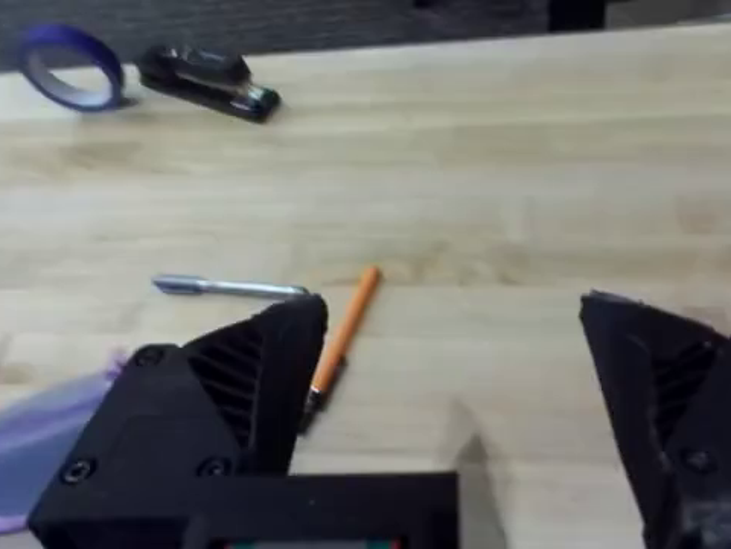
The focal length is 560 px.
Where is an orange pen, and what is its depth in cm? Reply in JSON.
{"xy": [337, 348], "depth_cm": 43.1}
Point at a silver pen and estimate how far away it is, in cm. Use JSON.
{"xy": [185, 284], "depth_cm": 48.3}
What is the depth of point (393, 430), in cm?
40.1
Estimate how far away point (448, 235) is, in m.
0.48
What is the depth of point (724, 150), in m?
0.50
